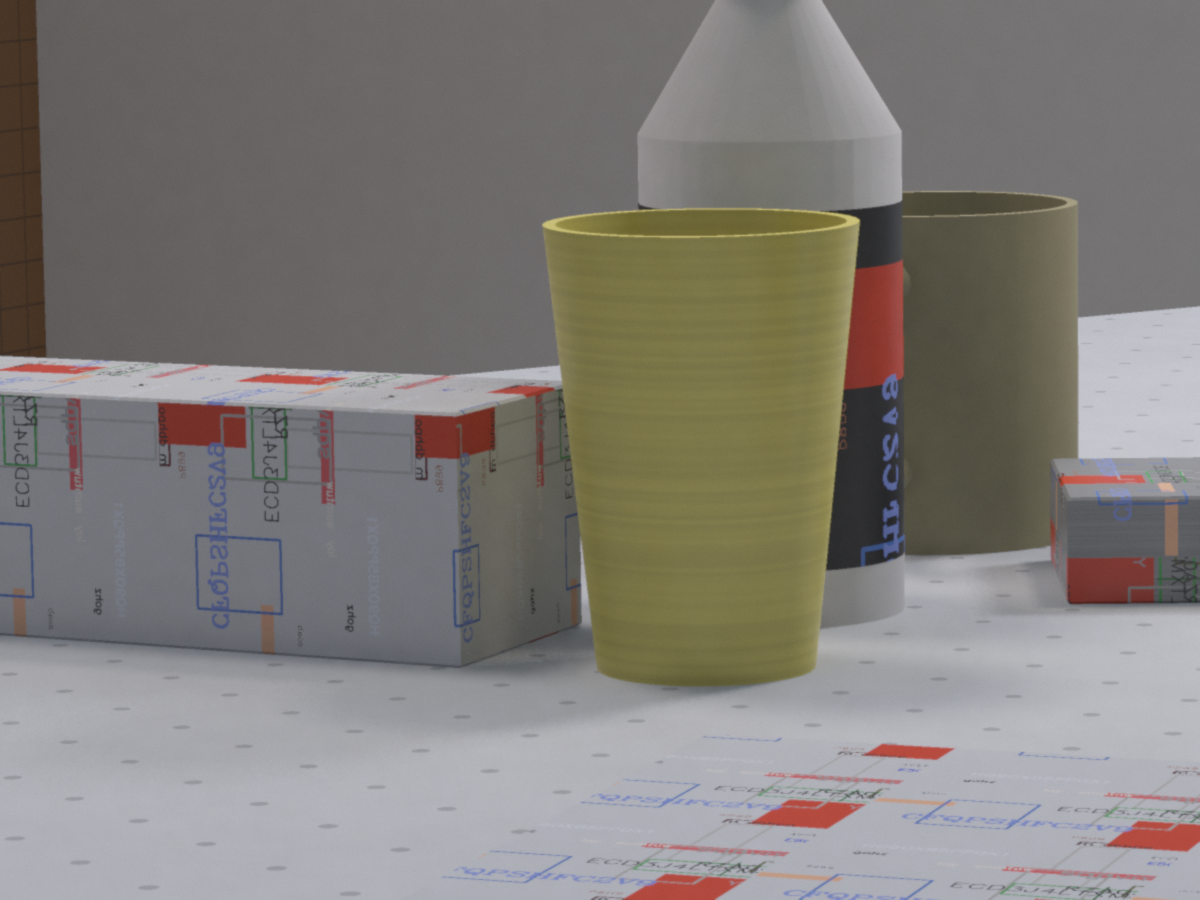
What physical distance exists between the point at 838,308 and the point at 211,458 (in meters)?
0.171

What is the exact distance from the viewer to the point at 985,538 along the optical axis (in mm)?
1460

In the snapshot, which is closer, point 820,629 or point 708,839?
point 708,839

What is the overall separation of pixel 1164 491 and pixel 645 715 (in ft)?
0.702

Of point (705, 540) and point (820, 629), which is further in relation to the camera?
point (820, 629)

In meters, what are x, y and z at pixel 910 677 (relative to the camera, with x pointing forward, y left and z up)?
(1.268, -0.077, -0.056)

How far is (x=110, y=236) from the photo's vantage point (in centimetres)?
574.1

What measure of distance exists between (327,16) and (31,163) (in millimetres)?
425

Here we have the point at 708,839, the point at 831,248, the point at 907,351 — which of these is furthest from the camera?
the point at 907,351

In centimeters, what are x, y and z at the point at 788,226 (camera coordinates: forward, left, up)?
(130.0, -4.8, 5.6)

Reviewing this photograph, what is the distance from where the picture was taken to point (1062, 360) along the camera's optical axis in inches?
57.94

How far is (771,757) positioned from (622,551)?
4.20 inches

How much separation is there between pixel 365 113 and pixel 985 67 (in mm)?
746

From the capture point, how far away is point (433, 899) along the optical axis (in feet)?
3.375

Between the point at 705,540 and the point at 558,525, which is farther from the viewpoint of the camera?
the point at 558,525

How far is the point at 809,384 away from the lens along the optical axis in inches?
49.32

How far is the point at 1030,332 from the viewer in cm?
145.9

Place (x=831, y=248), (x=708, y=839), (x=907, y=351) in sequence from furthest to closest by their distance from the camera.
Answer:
(x=907, y=351) → (x=831, y=248) → (x=708, y=839)

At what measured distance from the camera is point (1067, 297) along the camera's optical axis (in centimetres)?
147.2

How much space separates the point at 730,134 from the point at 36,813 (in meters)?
0.304

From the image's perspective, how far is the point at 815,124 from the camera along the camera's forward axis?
1.326 m

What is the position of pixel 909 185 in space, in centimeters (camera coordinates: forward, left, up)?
(522.6, -31.5, 26.9)

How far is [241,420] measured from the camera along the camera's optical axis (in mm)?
1308
